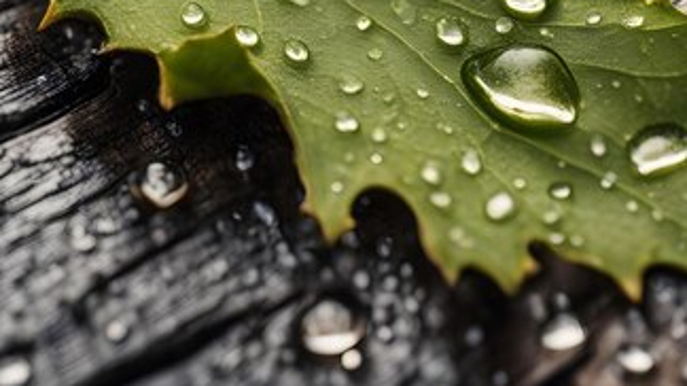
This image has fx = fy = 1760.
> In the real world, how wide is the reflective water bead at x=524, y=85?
0.7cm
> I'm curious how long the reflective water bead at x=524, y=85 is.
1.0cm
